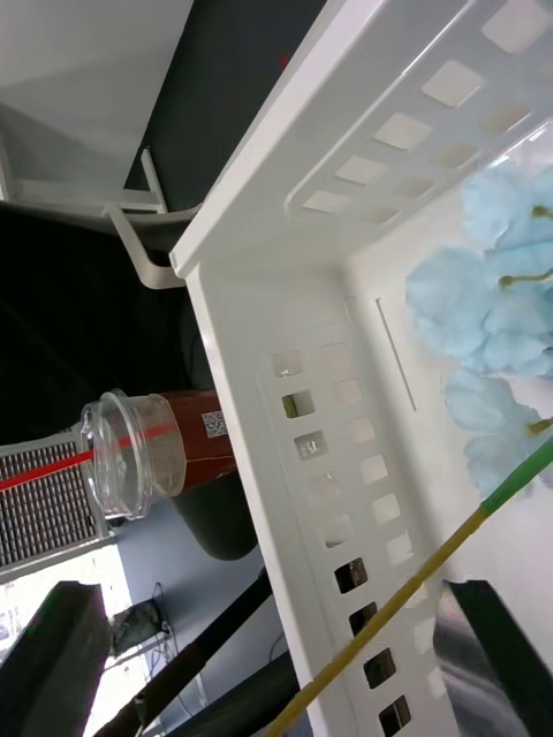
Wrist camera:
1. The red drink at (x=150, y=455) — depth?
Roughly 29.7 centimeters.
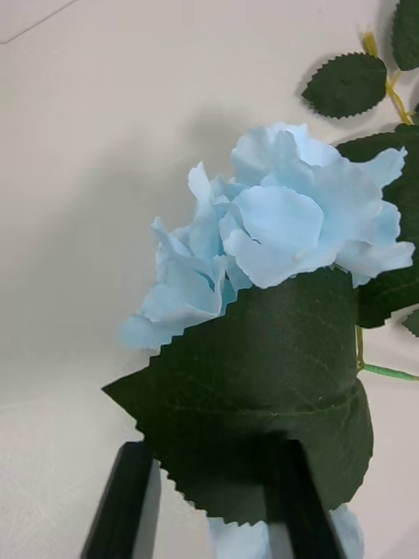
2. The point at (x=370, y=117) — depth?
Roughly 18.4 centimeters.
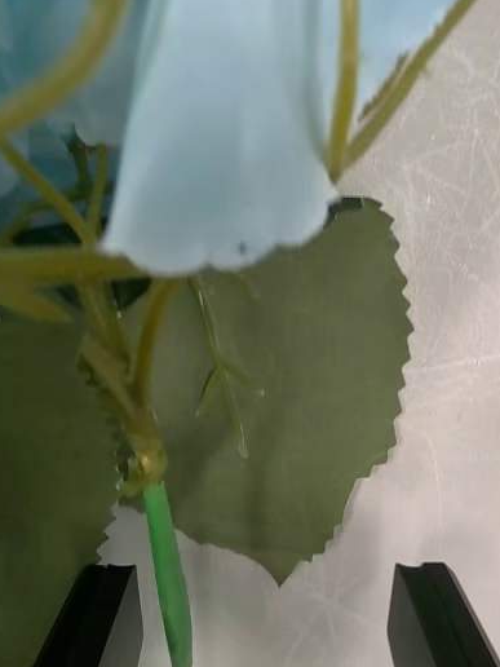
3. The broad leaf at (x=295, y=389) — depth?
Roughly 11.1 centimeters.
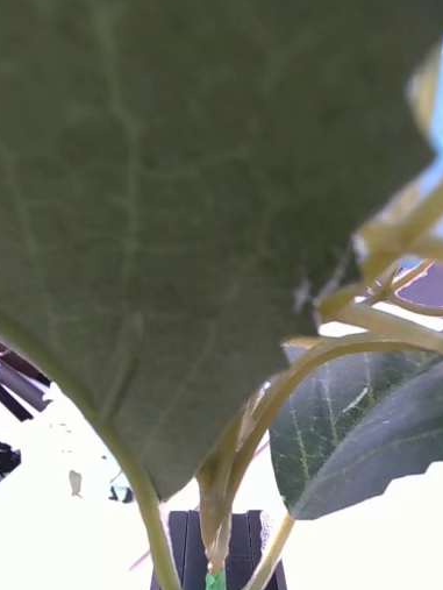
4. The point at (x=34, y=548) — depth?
Roughly 64.2 centimeters.
